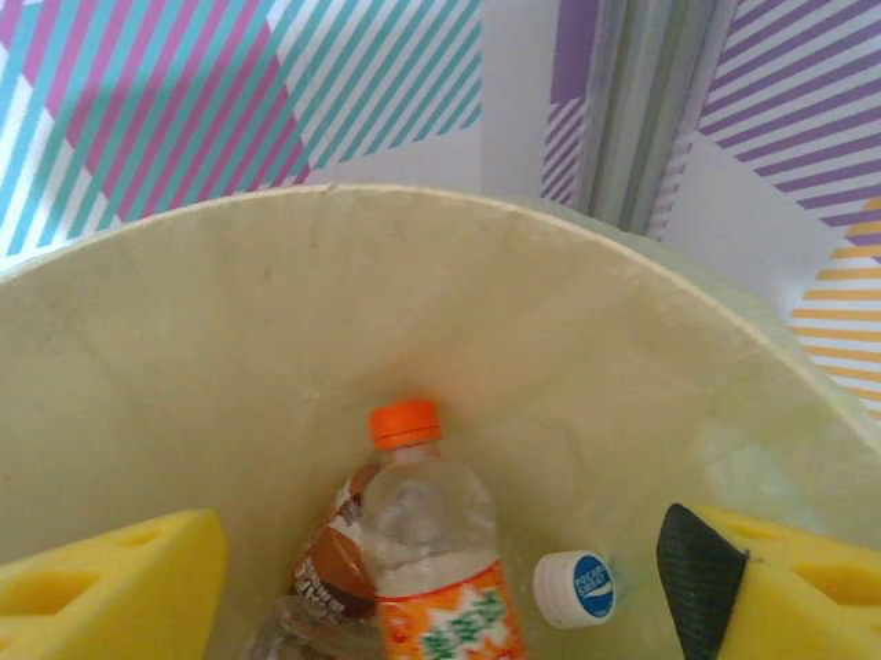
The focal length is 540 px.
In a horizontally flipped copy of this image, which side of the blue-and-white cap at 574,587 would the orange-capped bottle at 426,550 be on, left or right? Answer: right
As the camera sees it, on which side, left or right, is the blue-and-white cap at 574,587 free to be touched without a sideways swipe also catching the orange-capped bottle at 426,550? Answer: right
